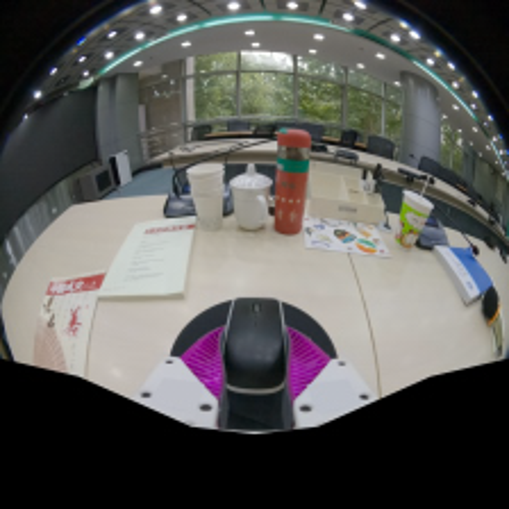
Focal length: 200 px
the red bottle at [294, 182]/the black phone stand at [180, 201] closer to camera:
red bottle
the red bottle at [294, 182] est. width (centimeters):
5.8
